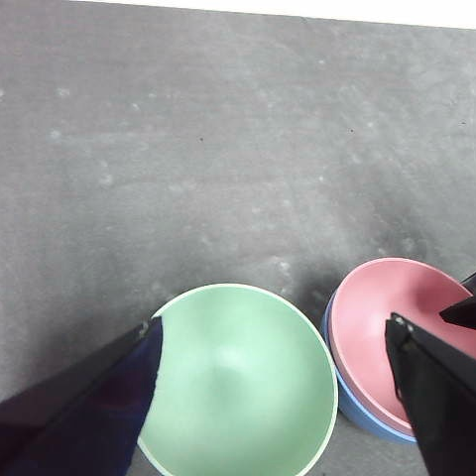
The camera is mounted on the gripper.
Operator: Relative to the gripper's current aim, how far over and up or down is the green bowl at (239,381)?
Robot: 3.0 centimeters left and 17.1 centimeters down.
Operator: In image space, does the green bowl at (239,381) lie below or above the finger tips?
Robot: The green bowl at (239,381) appears below the finger tips in the image.
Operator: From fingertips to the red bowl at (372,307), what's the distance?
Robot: That's about 31.2 centimeters.
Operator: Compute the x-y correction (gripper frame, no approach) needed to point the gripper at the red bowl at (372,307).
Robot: It's 9.2 centimeters right and 14.0 centimeters down in the gripper's frame.
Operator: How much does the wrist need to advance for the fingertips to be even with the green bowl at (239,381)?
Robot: Roughly 19.6 centimeters.
